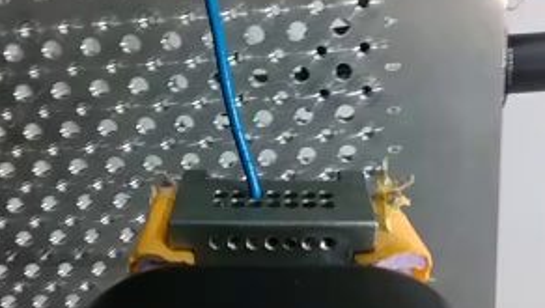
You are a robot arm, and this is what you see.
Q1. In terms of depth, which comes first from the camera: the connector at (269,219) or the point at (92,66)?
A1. In the comparison between the connector at (269,219) and the point at (92,66), the closer to the camera is the connector at (269,219).

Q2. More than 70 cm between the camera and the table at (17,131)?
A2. no

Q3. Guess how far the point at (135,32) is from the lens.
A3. The camera depth at the point at (135,32) is 27.1 cm.

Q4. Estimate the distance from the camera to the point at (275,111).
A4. The camera is separated from the point at (275,111) by 27.6 cm.

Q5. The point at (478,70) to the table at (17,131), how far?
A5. Straight-line distance, the point at (478,70) to the table at (17,131): 23.2 cm.

